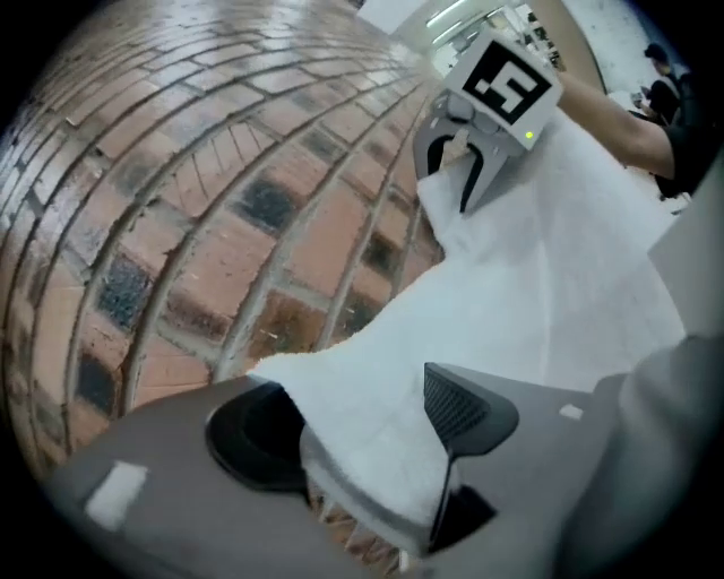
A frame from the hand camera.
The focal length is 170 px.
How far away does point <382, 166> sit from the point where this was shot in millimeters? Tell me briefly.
The z-distance from the camera to point <382, 166> is 200 millimeters.
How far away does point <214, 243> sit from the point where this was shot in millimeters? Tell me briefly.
The z-distance from the camera to point <214, 243> is 91 millimeters.
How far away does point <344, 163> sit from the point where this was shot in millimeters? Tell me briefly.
The z-distance from the camera to point <344, 163> is 164 millimeters.
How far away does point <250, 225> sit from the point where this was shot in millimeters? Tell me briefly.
The z-distance from the camera to point <250, 225> is 107 millimeters.
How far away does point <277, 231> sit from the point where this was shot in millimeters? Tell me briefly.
The z-distance from the camera to point <277, 231> is 119 millimeters.
